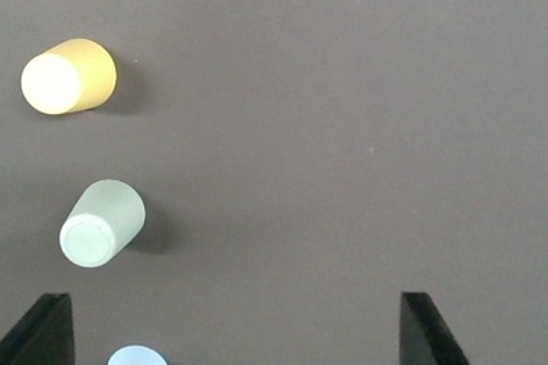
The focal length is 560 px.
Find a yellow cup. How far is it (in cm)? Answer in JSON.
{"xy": [71, 78], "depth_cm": 51.7}
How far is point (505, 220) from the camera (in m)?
0.62
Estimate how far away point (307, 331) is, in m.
0.66
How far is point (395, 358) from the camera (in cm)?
66.0
